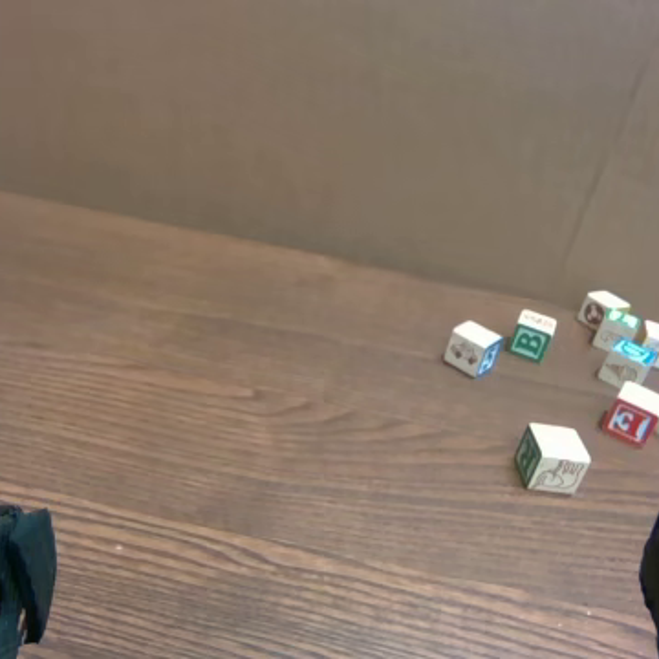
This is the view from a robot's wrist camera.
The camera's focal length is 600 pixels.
Operator: I'd like the distance from the camera to the numbered cube @ (473,348).
A: 313 mm
B: 650 mm
C: 451 mm
D: 218 mm
Robot: C
Operator: What's the horizontal offset of the numbered cube @ (473,348) from the tool tip in this view?
A: left by 111 mm
B: right by 111 mm
Robot: B
